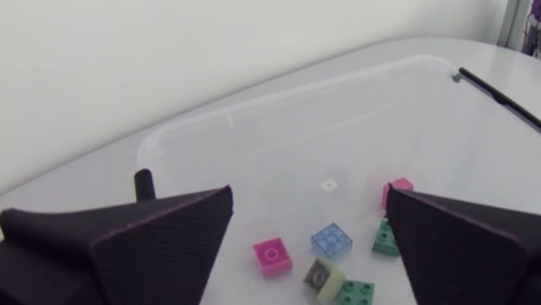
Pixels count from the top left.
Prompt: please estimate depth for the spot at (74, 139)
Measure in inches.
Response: 17.4 in

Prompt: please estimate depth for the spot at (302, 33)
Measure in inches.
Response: 22.3 in

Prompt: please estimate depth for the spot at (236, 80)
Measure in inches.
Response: 21.8 in

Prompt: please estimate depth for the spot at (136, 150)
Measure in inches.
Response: 18.1 in

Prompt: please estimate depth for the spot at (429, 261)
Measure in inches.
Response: 2.9 in

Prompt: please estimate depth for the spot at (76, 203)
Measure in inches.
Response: 15.1 in

